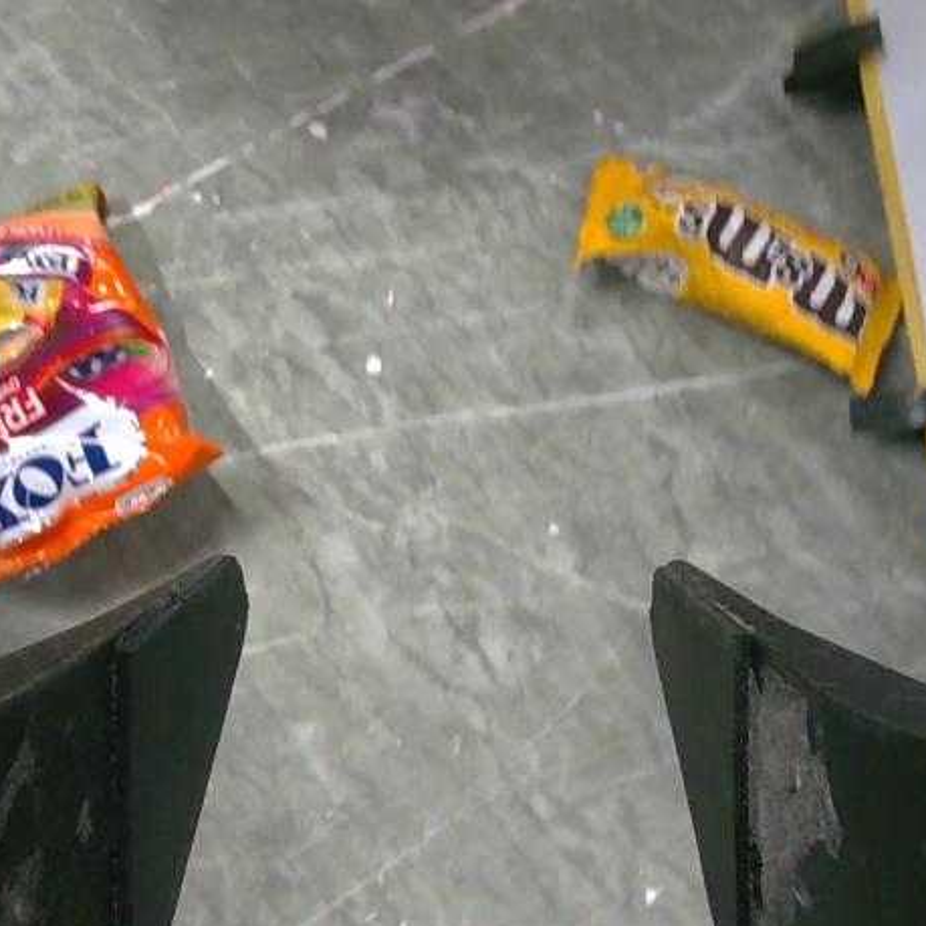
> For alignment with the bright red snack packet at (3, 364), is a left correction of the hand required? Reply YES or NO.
YES
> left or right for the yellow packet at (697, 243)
right
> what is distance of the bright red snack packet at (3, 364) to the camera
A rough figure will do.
about 292 mm
